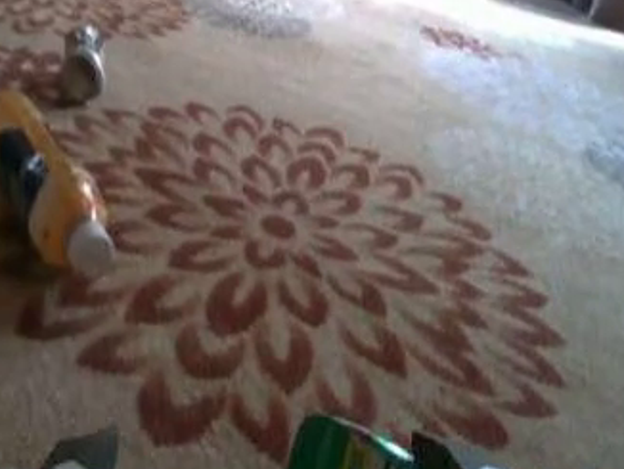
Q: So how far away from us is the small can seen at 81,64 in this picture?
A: 0.760 m
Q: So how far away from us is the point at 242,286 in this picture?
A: 0.548 m
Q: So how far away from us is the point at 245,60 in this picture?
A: 1.091 m
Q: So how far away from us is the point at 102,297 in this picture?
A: 0.484 m
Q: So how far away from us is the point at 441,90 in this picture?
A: 1.210 m
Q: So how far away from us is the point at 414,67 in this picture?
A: 1.303 m
